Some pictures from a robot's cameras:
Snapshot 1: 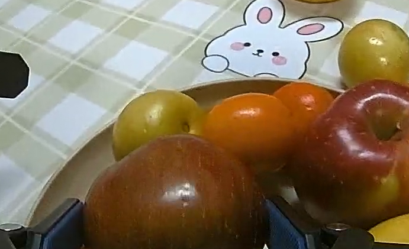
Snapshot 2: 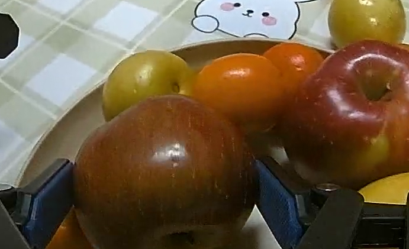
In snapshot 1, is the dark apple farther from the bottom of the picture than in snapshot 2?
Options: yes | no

no

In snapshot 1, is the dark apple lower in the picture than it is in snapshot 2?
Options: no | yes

yes

